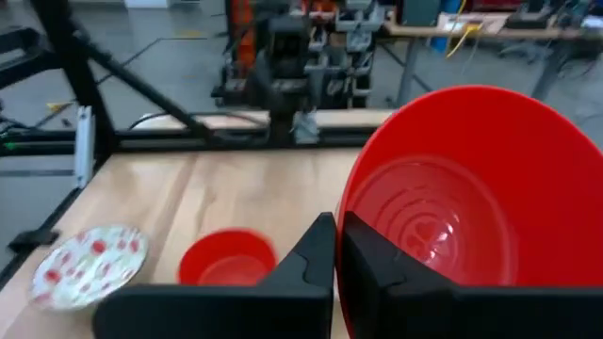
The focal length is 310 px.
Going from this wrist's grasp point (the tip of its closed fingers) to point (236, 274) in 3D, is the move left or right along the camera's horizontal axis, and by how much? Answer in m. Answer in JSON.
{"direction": "left", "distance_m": 0.100}

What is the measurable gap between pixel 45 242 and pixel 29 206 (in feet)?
0.373

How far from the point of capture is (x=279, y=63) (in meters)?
0.428

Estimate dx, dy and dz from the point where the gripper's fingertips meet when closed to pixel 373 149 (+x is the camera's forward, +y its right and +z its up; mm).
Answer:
(13, 18, 27)

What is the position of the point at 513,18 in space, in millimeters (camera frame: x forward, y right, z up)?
(2014, 1414, 1025)

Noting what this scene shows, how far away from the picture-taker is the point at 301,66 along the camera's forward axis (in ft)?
1.425

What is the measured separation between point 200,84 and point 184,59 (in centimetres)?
76.9

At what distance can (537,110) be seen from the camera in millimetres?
127

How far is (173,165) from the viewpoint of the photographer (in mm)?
608

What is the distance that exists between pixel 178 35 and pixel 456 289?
4285mm

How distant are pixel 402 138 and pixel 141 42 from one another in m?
4.092

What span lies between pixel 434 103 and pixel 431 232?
6.2 centimetres

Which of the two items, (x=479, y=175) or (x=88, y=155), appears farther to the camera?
(x=88, y=155)

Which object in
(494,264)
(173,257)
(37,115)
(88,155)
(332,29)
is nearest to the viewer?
(494,264)

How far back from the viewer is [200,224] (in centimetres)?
47.8

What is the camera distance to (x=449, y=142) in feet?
0.464

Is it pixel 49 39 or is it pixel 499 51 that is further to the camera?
pixel 499 51

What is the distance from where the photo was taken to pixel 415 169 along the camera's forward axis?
145 millimetres

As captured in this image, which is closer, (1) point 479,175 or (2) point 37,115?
(1) point 479,175

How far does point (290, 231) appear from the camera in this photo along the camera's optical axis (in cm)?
47.1

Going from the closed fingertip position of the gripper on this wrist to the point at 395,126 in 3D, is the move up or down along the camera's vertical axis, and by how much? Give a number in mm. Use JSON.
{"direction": "up", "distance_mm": 37}

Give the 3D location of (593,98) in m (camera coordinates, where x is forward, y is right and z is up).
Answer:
(2.674, 2.580, 0.645)

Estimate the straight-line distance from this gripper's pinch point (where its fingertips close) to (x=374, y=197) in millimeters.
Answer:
38

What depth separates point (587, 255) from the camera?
0.125 meters

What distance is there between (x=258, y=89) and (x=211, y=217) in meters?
0.223

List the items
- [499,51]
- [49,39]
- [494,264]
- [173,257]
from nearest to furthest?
[494,264] < [173,257] < [49,39] < [499,51]

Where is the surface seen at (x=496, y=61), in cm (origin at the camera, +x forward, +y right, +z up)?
(342.5, 219.7, 124.6)
